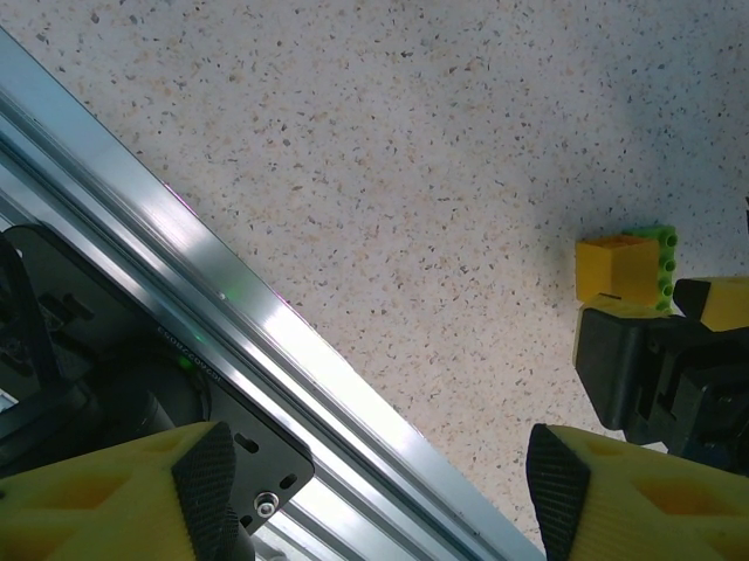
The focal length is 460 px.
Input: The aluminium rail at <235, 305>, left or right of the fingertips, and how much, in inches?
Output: 3.1 to the left
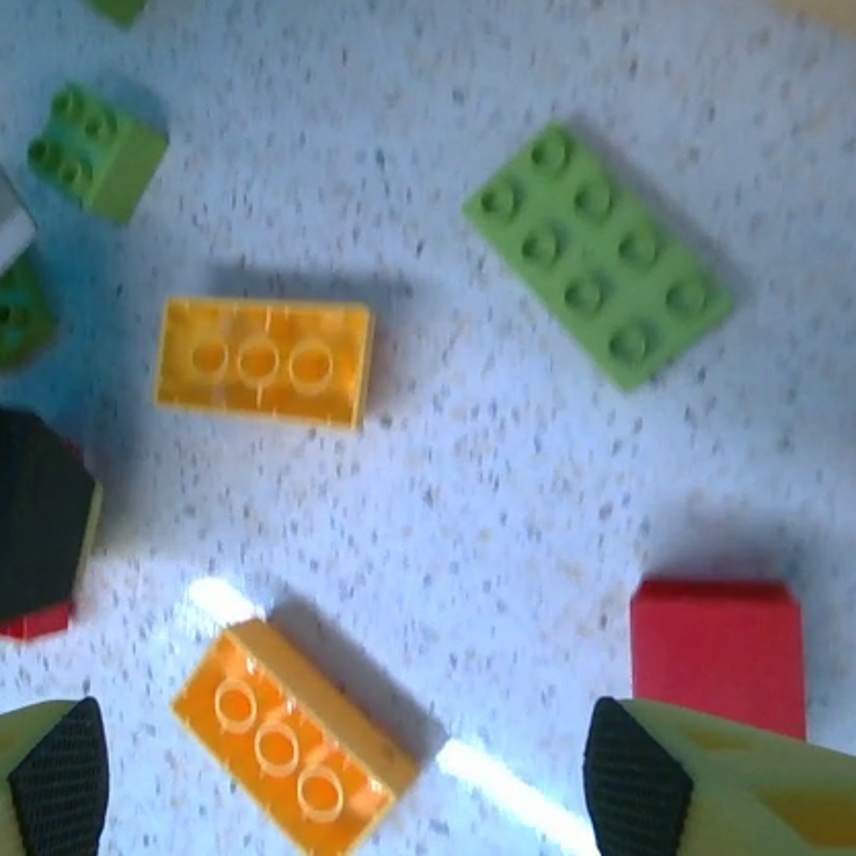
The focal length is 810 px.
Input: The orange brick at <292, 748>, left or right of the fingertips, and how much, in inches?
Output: 0.5 to the left
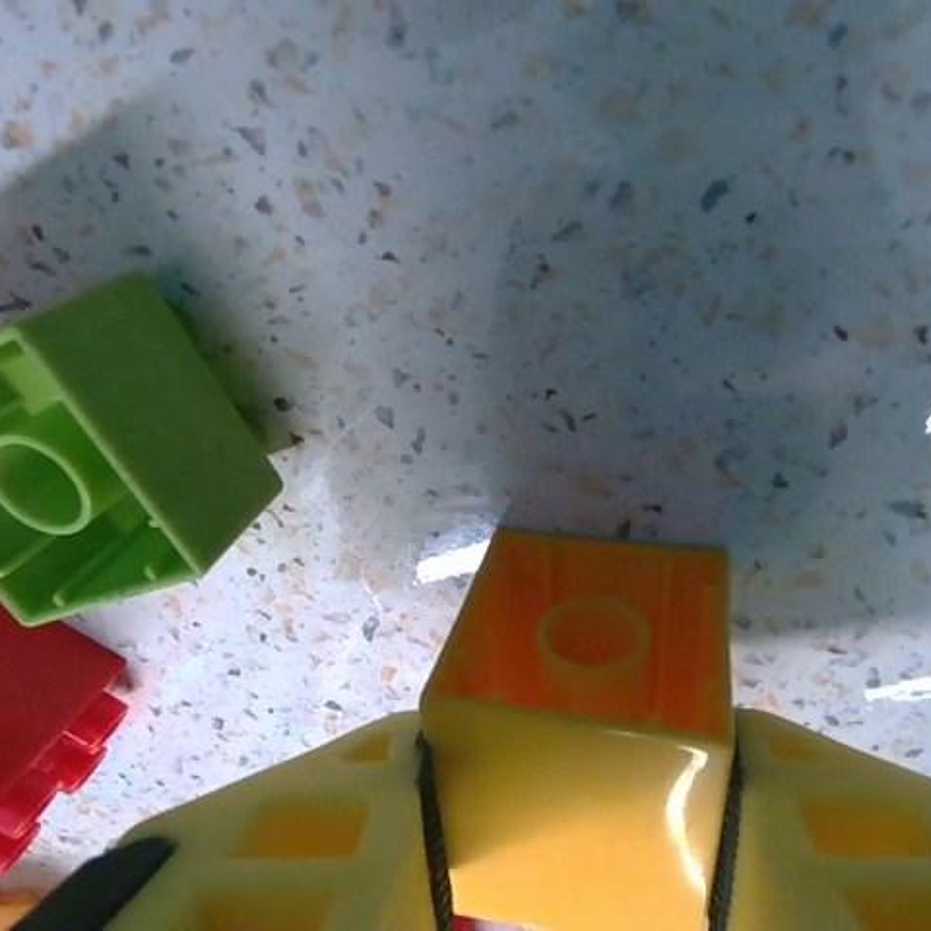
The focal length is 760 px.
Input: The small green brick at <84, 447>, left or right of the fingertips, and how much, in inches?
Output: 2.2 to the left
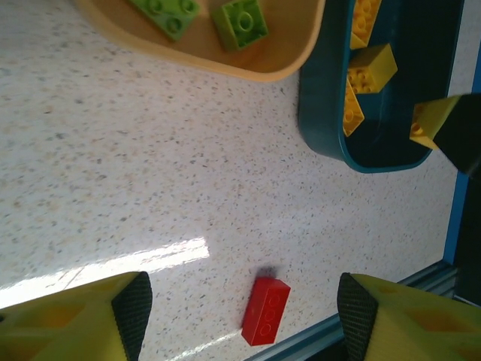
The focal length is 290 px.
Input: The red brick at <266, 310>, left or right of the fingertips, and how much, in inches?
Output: 0.9 to the right
